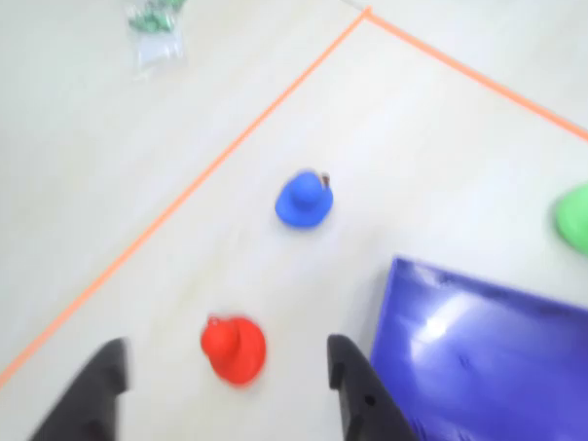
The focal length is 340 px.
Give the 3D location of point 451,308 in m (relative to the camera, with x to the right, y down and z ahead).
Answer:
(0.124, 0.070, 0.277)

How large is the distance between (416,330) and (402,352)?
0.021 meters

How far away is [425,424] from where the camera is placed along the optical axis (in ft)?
0.786

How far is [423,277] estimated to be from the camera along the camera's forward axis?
29.4cm

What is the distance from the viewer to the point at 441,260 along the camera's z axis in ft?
0.998

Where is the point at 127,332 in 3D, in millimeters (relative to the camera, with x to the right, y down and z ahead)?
(-176, 118, 335)

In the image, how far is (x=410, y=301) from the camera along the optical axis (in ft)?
0.940

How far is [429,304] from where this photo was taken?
0.282 metres

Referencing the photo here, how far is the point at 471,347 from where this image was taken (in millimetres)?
261

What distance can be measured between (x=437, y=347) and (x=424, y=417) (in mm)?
52

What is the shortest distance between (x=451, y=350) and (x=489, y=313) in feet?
0.136

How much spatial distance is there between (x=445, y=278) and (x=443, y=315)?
0.101 feet

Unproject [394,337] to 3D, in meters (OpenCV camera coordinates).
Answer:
(0.081, 0.094, 0.274)

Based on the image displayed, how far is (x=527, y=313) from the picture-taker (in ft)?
0.868

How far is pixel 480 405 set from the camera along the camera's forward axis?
0.241m

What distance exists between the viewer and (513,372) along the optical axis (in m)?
0.247
